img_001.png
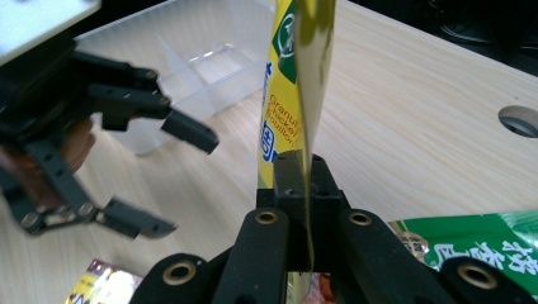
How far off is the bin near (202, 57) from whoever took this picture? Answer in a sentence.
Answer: The depth of the bin near (202, 57) is 428 mm.
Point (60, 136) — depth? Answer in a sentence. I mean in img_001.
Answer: Relative to the camera, point (60, 136) sits at a depth of 154 mm.
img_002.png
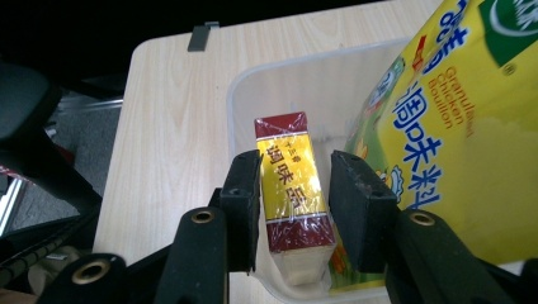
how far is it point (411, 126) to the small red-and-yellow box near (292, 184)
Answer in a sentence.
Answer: Measured point to point, point (411, 126) and the small red-and-yellow box near (292, 184) are 68 mm apart.
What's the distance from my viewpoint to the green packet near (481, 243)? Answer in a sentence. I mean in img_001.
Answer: The green packet near (481, 243) lies at roughly 220 mm from the camera.
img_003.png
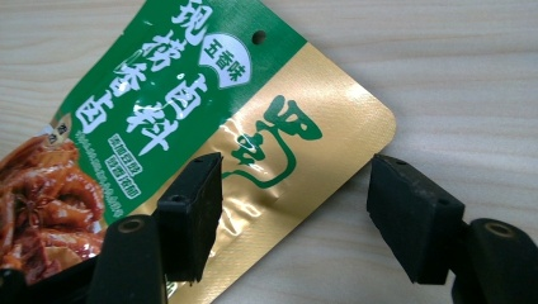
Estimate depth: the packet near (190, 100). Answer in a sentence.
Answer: The z-distance from the camera to the packet near (190, 100) is 147 mm.
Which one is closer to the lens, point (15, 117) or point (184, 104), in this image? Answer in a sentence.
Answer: Out of point (15, 117) and point (184, 104), closest to the camera is point (184, 104).
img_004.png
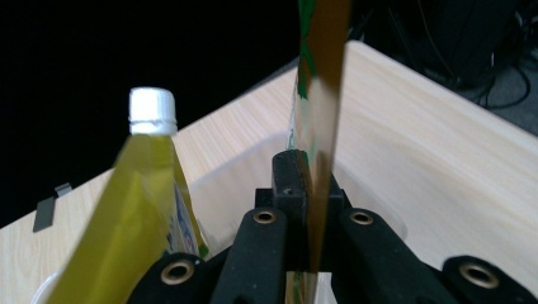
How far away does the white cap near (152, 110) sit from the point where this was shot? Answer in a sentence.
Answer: From the lens, the white cap near (152, 110) is about 124 mm away.
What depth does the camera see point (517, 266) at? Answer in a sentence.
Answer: The range from the camera to point (517, 266) is 228 mm.
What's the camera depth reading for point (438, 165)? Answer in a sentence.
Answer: The depth of point (438, 165) is 295 mm.
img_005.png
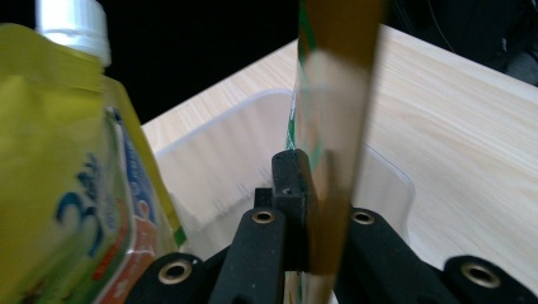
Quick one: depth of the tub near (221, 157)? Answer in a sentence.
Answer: The camera is separated from the tub near (221, 157) by 223 mm.
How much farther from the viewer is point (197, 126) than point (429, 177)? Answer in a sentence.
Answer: Compared with point (429, 177), point (197, 126) is farther from the lens by 104 mm.
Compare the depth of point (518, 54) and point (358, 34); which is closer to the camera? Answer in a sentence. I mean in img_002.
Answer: Of point (518, 54) and point (358, 34), the one in front from the camera's view is point (518, 54).
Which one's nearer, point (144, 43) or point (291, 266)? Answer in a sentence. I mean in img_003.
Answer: In the depth comparison of point (144, 43) and point (291, 266), the closer one is point (291, 266).
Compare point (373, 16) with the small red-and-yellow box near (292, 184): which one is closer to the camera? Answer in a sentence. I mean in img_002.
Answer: Of point (373, 16) and the small red-and-yellow box near (292, 184), nearest the camera position is the small red-and-yellow box near (292, 184).
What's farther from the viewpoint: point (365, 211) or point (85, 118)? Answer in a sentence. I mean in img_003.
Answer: In terms of distance to the camera, between point (365, 211) and point (85, 118) the larger belongs to point (85, 118).
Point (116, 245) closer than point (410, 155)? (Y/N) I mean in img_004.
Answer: Y
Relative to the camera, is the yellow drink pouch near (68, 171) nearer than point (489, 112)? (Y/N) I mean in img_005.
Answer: Y
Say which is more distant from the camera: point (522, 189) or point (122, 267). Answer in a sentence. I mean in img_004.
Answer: Between point (522, 189) and point (122, 267), the more distant from the lens is point (522, 189).
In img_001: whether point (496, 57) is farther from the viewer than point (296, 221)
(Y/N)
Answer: Y
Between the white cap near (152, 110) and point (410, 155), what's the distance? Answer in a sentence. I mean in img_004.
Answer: The straight-line distance between the white cap near (152, 110) and point (410, 155) is 281 mm.
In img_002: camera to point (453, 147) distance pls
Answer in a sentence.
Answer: Seen from the camera, point (453, 147) lies at a depth of 100 mm.
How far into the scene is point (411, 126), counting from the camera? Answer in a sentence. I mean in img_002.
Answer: Point (411, 126) appears at a camera distance of 120 mm.
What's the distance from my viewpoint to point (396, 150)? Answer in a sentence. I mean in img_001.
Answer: The z-distance from the camera to point (396, 150) is 296 mm.
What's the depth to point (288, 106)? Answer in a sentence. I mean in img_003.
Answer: Point (288, 106) is at a depth of 130 mm.
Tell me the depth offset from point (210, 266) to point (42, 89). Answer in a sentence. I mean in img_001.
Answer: Relative to point (210, 266), point (42, 89) is further back by 95 mm.
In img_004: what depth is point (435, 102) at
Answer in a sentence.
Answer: The range from the camera to point (435, 102) is 348 mm.
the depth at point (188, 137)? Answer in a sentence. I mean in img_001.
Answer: The distance from the camera to point (188, 137) is 200 mm.
